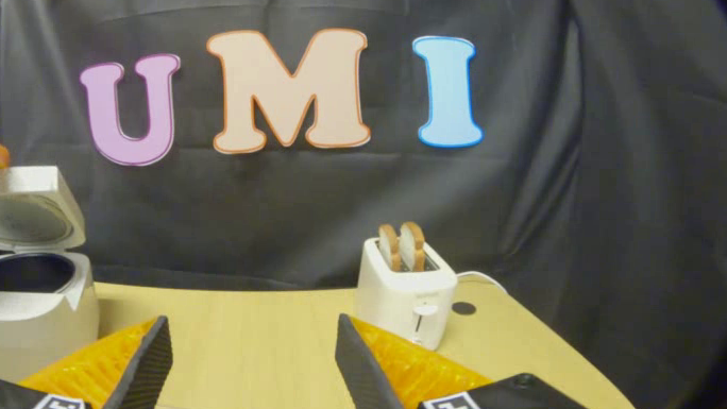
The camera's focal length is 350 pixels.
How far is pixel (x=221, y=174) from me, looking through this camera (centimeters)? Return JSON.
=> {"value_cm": 76.3}
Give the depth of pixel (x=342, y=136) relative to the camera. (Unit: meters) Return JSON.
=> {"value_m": 0.791}
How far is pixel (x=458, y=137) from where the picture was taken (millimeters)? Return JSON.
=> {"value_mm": 843}
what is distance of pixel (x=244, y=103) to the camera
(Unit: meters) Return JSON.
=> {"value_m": 0.720}
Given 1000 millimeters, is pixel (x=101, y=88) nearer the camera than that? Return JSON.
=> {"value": true}
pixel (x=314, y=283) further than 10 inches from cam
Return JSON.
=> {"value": true}
